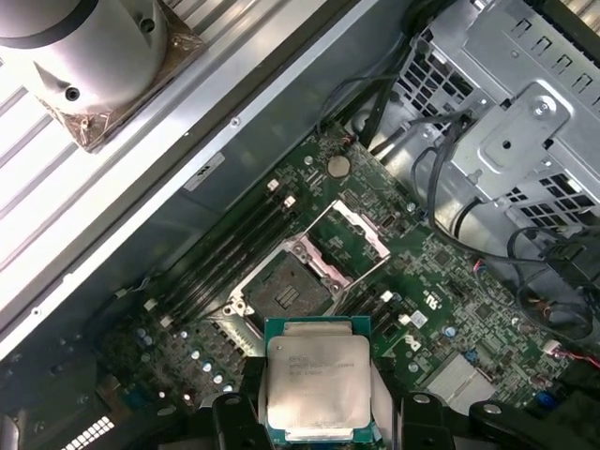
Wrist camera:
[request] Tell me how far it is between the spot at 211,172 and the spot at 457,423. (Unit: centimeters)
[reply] 18.7 cm.
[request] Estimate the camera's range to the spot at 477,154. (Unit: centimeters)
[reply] 25.3 cm.
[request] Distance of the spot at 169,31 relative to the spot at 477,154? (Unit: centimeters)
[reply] 30.6 cm.
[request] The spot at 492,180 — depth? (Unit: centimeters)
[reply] 25.2 cm.
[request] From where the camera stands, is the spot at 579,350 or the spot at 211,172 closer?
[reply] The spot at 211,172.
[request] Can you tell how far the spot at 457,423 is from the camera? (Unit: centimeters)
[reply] 10.8 cm.
